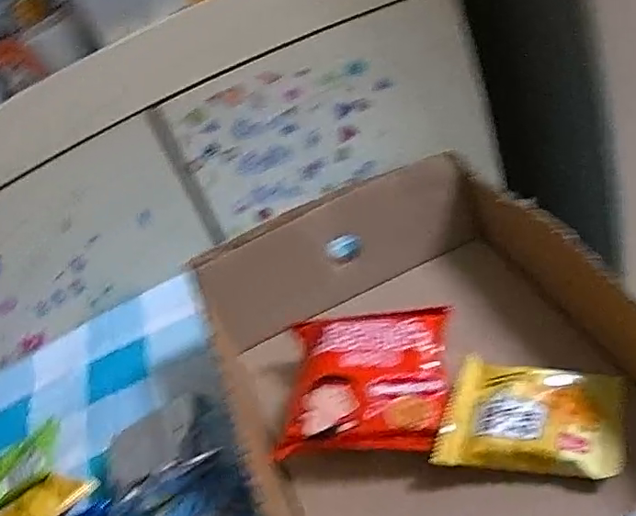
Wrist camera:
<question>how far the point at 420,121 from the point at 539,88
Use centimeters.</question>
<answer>around 13.8 centimeters</answer>
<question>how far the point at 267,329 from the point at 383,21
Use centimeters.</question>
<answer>around 26.5 centimeters</answer>
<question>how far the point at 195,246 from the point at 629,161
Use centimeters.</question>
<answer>around 37.5 centimeters</answer>
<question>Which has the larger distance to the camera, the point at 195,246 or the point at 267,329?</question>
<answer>the point at 195,246</answer>
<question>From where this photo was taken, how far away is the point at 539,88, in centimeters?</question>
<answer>around 61.6 centimeters</answer>
